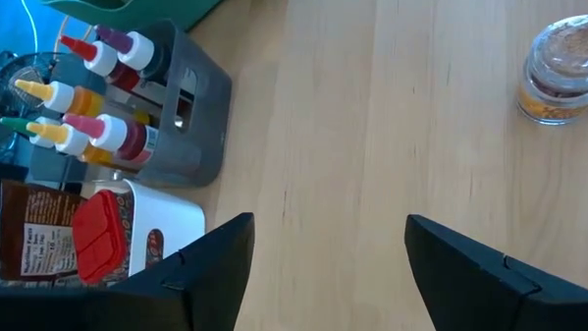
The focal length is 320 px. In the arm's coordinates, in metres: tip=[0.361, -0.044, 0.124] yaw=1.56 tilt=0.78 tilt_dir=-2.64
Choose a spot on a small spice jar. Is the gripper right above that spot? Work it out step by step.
Small spice jar: at (565, 80)
Spot straight below the gripper: (396, 251)
Gap right in the image ≈ 0.098 m
Gap up in the image ≈ 0.076 m
Image right, in the arm's axes = (cos(yaw), sin(yaw)) = (cos(1.56), sin(1.56)) = (0.011, 1.000)
Image up, in the arm's axes = (-sin(yaw), cos(yaw)) = (-1.000, 0.011)
Move = gap right * image right + gap up * image up = 0.098 * (0.011, 1.000) + 0.076 * (-1.000, 0.011) = (-0.075, 0.099) m
New position = tip + move = (0.361, -0.044) + (-0.075, 0.099) = (0.286, 0.055) m
Distance to move = sqrt((-0.075)^2 + 0.099^2) = 0.124 m
Lined up (within 0.02 m)? 0.124 >= 0.02, so no
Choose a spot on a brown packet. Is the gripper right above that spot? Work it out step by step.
Brown packet: at (37, 252)
Spot straight below the gripper: (396, 251)
Gap right in the image ≈ -0.259 m
Gap up in the image ≈ 0.000 m
Image right, in the arm's axes = (cos(yaw), sin(yaw)) = (cos(1.56), sin(1.56)) = (0.011, 1.000)
Image up, in the arm's axes = (-sin(yaw), cos(yaw)) = (-1.000, 0.011)
Move = gap right * image right + gap up * image up = -0.259 * (0.011, 1.000) + 0.000 * (-1.000, 0.011) = (-0.003, -0.259) m
New position = tip + move = (0.361, -0.044) + (-0.003, -0.259) = (0.358, -0.303) m
Distance to move = sqrt((-0.003)^2 + (-0.259)^2) = 0.259 m
Lined up (within 0.02 m)? 0.259 >= 0.02, so no
